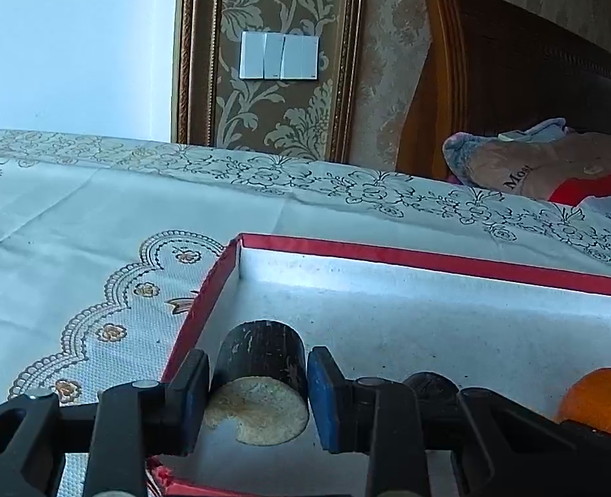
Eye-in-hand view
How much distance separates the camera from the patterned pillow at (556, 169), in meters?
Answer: Roughly 1.043 m.
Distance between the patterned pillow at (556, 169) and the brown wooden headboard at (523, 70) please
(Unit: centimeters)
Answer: Around 44.4 cm, point to point.
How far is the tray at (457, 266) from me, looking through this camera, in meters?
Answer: It's 0.323 m away.
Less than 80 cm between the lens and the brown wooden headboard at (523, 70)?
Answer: No
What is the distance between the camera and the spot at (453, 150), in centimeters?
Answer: About 109.1 cm from the camera.
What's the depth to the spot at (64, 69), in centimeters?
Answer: Estimated at 70.2 cm.
